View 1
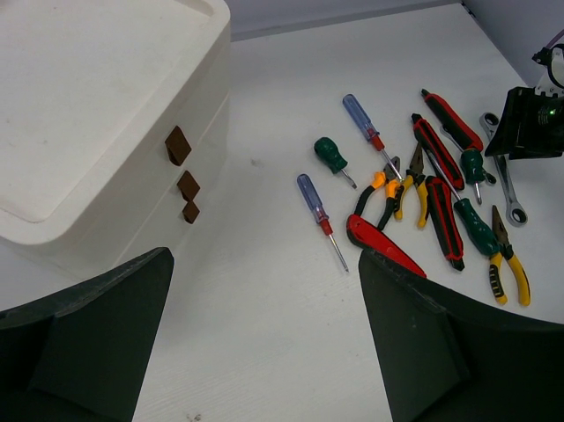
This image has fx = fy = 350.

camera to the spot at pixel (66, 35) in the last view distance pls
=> About 28.4 cm
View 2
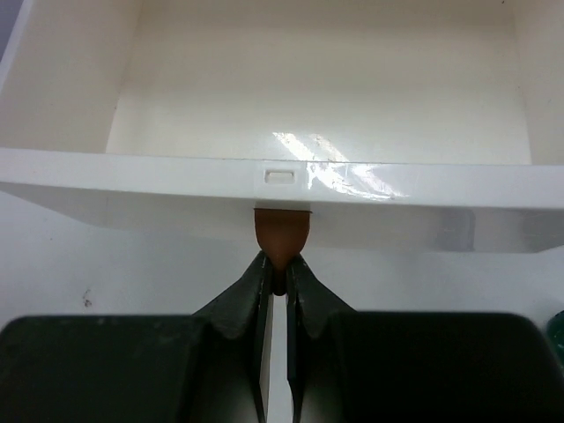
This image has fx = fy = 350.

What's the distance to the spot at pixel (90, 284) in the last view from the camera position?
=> About 34.0 cm
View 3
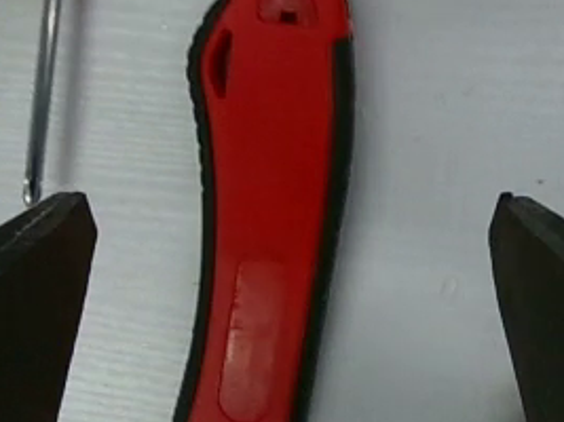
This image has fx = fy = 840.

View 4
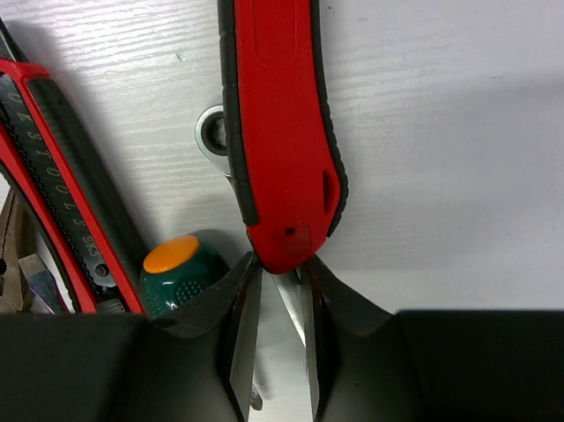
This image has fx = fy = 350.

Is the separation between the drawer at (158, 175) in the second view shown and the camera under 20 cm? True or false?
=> True
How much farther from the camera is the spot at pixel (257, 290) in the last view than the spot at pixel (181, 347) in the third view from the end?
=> 7.3 cm
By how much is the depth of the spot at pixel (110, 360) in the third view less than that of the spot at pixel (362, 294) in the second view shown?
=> 8.1 cm
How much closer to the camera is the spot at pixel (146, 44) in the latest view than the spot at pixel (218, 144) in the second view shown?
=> 6.5 cm
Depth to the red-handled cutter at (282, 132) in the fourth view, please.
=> About 10.9 cm
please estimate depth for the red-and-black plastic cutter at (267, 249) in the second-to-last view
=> About 20.0 cm
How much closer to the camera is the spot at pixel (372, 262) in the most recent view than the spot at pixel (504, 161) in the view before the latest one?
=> 5.9 cm
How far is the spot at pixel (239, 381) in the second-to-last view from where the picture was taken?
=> About 20.8 cm
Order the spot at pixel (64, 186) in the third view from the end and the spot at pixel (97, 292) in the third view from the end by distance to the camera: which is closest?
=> The spot at pixel (64, 186) in the third view from the end
